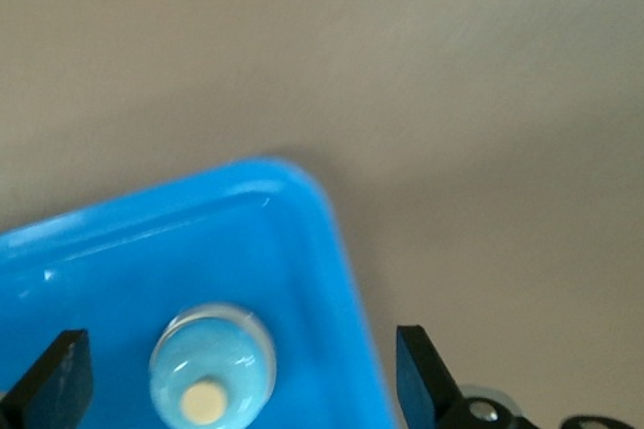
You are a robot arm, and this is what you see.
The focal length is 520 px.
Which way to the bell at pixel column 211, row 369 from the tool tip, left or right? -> Left
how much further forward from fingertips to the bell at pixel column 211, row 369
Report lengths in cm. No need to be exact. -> 8 centimeters
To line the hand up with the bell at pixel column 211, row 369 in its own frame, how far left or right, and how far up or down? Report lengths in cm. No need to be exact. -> 2 centimeters to the left, then 5 centimeters down
